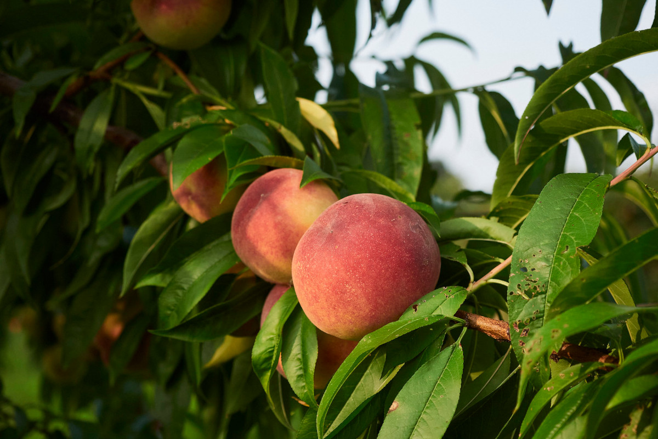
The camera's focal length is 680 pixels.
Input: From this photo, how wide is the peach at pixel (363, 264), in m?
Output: ~0.071 meters
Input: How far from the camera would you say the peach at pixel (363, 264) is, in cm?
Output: ~32.1 centimeters
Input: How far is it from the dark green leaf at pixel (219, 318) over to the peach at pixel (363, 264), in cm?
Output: ~11.5 centimeters
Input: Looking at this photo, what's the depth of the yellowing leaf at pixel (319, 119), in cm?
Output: ~44.0 centimeters
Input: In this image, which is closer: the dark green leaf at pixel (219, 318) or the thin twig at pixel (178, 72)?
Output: the dark green leaf
